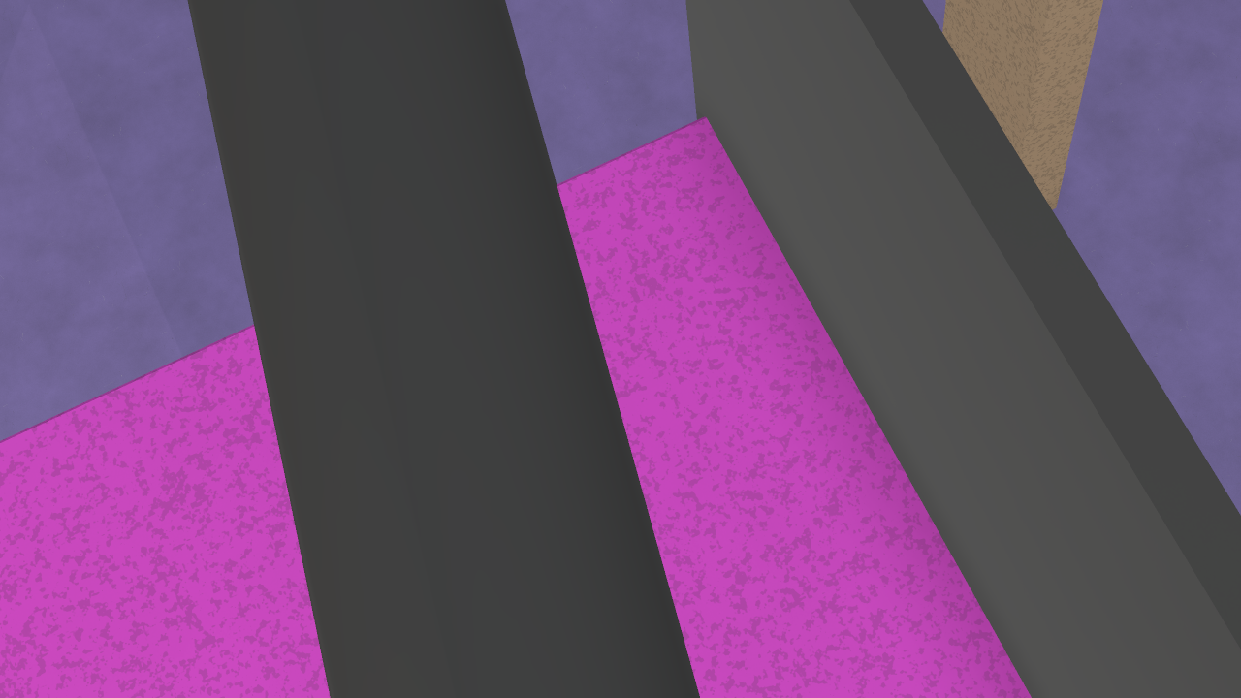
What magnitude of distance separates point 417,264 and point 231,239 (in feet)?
5.635

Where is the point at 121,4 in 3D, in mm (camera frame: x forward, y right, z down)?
(2192, -467, -323)

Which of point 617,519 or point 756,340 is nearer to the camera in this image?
point 617,519

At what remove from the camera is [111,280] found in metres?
2.085

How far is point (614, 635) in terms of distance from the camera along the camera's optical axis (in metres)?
0.379

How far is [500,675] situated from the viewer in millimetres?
371

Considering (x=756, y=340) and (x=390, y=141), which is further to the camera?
(x=756, y=340)

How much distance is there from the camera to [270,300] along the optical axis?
41.9 centimetres

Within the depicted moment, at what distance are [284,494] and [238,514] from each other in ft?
0.068

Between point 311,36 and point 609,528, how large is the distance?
0.356ft

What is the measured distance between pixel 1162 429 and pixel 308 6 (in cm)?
33.2

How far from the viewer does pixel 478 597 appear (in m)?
0.377

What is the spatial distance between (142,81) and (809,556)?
1.341m

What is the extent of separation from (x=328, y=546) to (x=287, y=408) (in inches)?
1.14

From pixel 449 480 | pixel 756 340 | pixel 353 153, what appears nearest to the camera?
pixel 449 480

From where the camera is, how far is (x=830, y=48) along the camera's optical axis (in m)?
0.780

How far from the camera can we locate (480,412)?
0.392 m

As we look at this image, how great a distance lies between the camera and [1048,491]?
0.767 meters

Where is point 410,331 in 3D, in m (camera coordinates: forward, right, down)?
(0.399, -0.036, -0.003)

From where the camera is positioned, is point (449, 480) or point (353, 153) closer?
point (449, 480)

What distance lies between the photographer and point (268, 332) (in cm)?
41.9

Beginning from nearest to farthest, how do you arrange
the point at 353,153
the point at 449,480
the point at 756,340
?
the point at 449,480
the point at 353,153
the point at 756,340

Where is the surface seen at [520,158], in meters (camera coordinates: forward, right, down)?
(0.427, -0.018, -0.035)
